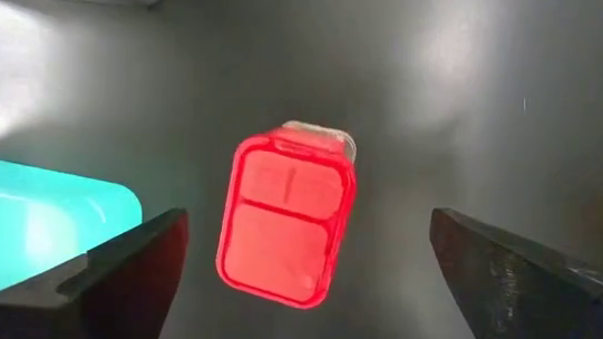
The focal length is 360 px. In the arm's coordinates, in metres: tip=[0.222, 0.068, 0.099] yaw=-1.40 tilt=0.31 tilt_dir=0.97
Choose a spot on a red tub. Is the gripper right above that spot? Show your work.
Red tub: pixel (287, 220)
Spot straight below the gripper: (321, 202)
Error right in the image ≈ -0.013 m
Error up in the image ≈ -0.008 m
Image right, in the arm's axes = (cos(yaw), sin(yaw)) = (cos(-1.40), sin(-1.40)) = (0.170, -0.985)
Image up, in the arm's axes = (-sin(yaw), cos(yaw)) = (0.985, 0.170)
Move = error right × image right + error up × image up = -0.013 × (0.170, -0.985) + (-0.008) × (0.985, 0.170) = (-0.010, 0.011) m
Target = tip + move = (0.222, 0.068) + (-0.010, 0.011) = (0.212, 0.079) m
Length of the move = √((-0.010)² + 0.011²) = 0.015 m
Lined up (within 0.02 m)? 0.015 < 0.02, so yes
